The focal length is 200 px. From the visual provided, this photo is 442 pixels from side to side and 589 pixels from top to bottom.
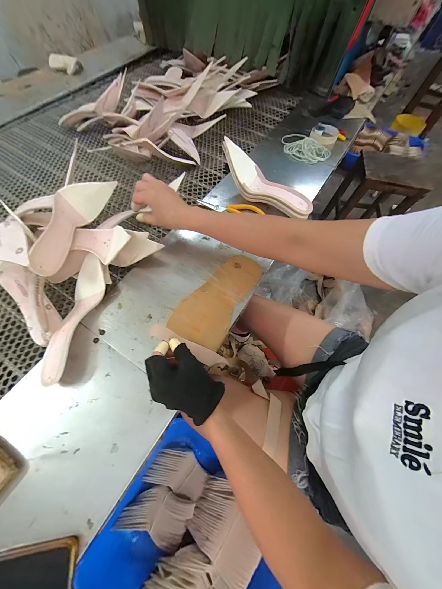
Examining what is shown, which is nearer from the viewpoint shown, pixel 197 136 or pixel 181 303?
pixel 181 303

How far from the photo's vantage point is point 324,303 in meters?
1.113

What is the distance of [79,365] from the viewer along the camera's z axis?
33.4cm

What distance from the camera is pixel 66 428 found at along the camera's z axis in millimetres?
293

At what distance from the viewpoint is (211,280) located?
400 millimetres

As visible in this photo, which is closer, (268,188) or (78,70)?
(268,188)

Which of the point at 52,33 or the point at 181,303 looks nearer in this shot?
the point at 181,303

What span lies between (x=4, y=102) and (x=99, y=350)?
97.0 centimetres

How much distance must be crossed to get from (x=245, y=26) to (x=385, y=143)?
5.465 feet

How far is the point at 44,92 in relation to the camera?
71.2 centimetres

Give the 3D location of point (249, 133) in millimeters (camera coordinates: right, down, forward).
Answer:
(97, -548, 670)

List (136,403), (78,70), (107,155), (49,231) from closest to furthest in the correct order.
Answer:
(136,403)
(49,231)
(107,155)
(78,70)

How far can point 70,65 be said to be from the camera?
0.762 meters

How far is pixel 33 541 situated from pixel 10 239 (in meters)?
0.413

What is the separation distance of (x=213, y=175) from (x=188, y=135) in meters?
0.173

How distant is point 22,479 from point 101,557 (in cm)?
74.5

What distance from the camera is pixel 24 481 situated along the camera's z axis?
10.48 inches

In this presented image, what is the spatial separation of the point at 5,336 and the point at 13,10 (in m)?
1.780

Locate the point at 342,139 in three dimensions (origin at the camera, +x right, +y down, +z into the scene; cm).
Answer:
(38.3, -48.9, 62.0)

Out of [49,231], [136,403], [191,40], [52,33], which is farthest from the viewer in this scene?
[52,33]

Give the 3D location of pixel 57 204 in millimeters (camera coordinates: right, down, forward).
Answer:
(-304, -167, 365)

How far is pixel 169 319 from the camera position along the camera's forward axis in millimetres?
368

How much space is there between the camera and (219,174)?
56.4 cm
